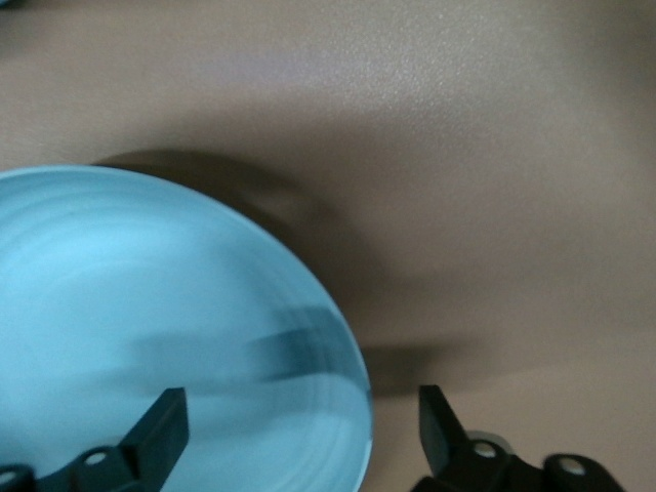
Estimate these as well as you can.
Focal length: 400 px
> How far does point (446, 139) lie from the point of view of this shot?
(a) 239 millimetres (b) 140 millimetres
b
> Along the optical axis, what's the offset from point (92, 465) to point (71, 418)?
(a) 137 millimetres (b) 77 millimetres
b
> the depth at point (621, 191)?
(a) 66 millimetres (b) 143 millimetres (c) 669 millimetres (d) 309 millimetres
b
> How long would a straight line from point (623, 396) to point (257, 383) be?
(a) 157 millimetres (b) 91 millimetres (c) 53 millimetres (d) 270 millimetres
a
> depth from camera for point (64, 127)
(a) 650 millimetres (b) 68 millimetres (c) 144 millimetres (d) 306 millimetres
c
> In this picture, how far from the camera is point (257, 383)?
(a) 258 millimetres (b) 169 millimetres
b
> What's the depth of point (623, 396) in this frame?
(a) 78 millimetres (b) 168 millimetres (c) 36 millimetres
b
